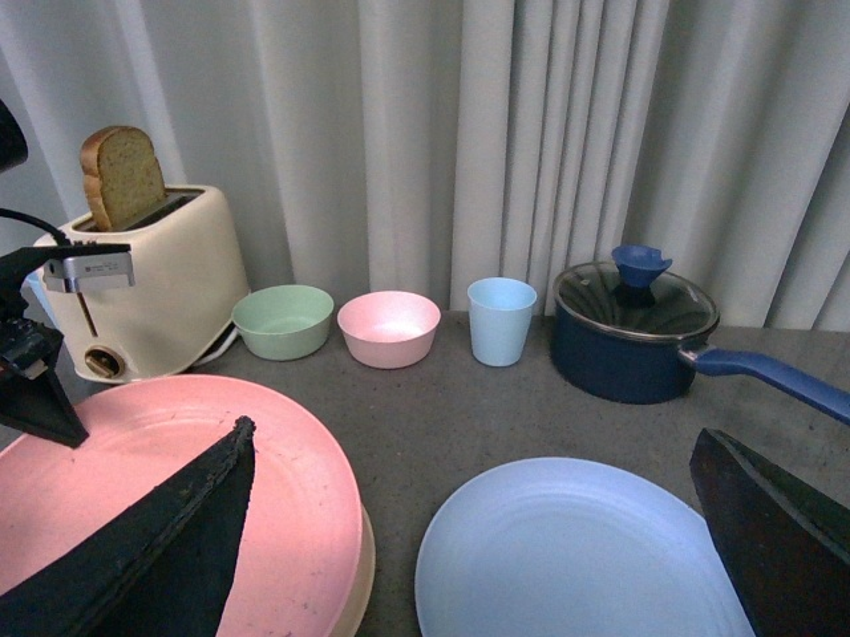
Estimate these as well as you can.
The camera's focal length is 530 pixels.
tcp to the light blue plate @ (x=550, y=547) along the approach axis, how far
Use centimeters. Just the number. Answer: 18.0
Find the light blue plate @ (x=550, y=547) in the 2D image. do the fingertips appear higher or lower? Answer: higher
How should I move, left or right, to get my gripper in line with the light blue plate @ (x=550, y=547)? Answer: right
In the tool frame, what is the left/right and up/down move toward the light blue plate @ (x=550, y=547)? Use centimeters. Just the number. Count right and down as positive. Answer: 8.4, 26.9
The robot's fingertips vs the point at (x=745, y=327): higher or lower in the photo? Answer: lower
